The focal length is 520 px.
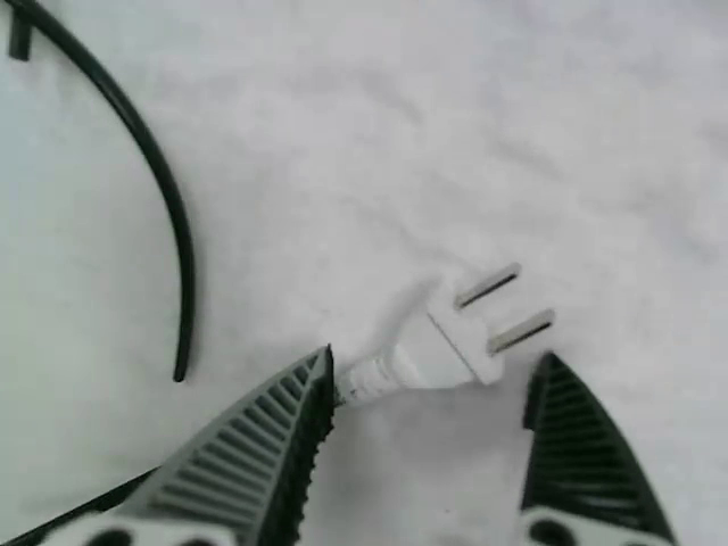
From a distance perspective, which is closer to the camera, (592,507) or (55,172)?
(592,507)

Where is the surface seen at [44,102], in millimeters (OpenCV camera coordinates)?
(-79, -42, 133)

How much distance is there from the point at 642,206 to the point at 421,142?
49mm

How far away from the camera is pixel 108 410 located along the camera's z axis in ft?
0.518

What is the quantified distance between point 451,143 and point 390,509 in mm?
104

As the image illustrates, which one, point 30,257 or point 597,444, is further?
point 30,257

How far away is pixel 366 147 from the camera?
0.393 feet

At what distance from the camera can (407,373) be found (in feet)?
0.414

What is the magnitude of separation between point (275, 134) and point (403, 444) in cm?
8.9

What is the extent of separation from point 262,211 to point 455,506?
98mm

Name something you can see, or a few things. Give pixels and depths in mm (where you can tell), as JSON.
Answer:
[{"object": "black cable", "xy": [185, 273]}, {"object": "two-prong plug", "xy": [455, 341], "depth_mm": 122}]

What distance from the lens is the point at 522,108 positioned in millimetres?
110

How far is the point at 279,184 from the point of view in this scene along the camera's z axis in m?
0.127

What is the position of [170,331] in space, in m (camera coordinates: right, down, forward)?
(-0.052, 0.018, 0.147)

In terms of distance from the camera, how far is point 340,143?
0.396ft

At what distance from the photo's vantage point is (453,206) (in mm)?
120

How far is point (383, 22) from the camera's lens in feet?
0.361
